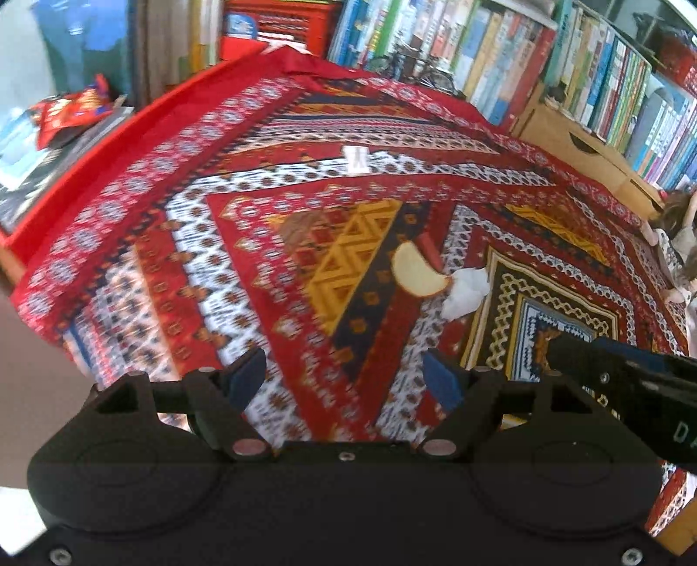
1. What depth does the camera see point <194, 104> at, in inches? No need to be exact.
Point <194, 104> sits about 14 inches away.
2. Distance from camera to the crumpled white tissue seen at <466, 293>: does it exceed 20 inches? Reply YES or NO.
NO
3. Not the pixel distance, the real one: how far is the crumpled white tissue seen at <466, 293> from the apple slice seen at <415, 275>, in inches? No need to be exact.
The distance is about 2 inches.
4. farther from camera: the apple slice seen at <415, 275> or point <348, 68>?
Point <348, 68> lies farther out.
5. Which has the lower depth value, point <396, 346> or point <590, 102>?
That's point <396, 346>.
